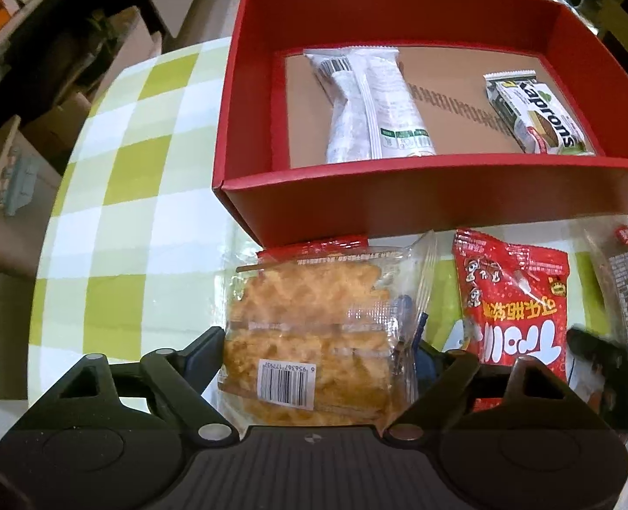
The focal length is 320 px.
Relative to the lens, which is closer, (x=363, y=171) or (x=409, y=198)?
(x=363, y=171)

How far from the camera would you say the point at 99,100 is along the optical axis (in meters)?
0.260

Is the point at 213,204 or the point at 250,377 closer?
the point at 250,377

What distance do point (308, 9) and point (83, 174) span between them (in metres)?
0.232

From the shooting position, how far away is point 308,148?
20.0 centimetres

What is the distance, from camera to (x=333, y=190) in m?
0.126

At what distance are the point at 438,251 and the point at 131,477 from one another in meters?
0.171

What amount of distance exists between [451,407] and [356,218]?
10.2 centimetres

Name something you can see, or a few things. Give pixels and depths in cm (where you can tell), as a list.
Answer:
- white packet [370, 107]: 17.0 cm
- checked bench [110, 211]: 20.7 cm
- thin red packet [314, 246]
- wafer packet [535, 116]: 17.1 cm
- red candy bag [513, 307]: 13.8 cm

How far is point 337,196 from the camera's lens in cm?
13.2

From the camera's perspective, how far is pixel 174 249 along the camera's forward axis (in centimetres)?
19.0

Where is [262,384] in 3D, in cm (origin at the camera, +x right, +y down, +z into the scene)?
(-2.1, 5.3, 12.4)

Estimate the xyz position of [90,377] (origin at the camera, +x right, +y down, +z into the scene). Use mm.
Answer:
(-65, 35, 73)

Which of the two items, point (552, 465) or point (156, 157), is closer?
point (552, 465)

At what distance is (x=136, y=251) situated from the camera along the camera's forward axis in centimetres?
19.3

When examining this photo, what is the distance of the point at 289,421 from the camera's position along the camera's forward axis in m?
0.118

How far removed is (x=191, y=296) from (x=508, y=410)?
6.63 inches

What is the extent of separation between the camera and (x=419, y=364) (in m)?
0.114
